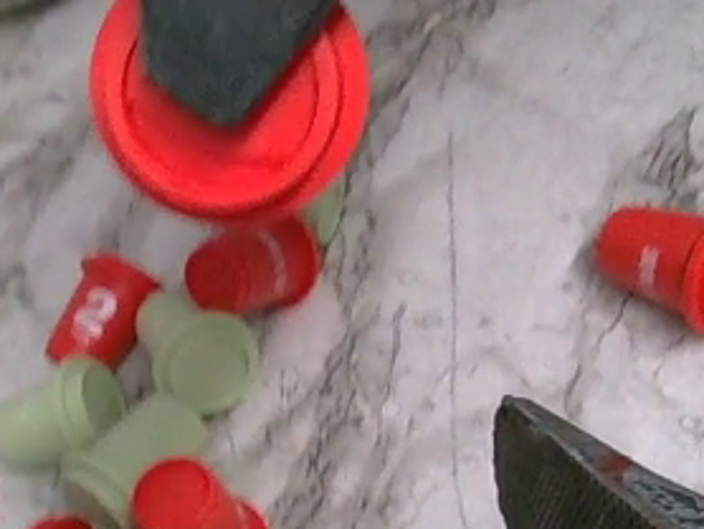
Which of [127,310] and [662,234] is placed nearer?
[662,234]

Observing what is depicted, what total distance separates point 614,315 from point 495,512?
7.7cm

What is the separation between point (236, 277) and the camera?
0.32 meters

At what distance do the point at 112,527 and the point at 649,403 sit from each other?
16.2cm

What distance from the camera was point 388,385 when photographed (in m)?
0.32

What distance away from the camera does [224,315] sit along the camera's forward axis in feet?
1.05

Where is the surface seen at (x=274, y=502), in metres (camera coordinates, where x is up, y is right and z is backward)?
(-0.074, -0.024, -0.305)

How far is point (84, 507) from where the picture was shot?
291mm

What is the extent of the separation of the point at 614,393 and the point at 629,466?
19.2cm

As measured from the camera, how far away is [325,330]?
0.34m

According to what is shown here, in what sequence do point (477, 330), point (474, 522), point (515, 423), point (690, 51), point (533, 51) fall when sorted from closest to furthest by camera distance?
point (515, 423)
point (474, 522)
point (477, 330)
point (690, 51)
point (533, 51)

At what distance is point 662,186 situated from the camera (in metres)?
0.35

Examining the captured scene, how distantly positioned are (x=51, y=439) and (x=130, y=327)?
5.2 centimetres

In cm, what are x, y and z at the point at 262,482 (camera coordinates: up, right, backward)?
(-6.9, -2.9, -31.1)

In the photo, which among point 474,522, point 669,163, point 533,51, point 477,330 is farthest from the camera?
point 533,51

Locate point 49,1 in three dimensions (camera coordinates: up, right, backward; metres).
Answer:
(0.151, -0.174, -0.559)

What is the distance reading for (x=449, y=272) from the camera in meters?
0.35

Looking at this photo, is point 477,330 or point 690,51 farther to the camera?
point 690,51

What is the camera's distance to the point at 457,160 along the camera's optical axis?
38.5 cm

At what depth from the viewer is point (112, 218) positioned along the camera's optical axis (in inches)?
16.36

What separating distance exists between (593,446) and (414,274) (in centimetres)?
23.0

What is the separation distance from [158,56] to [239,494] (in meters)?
0.21

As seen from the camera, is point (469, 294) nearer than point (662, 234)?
No
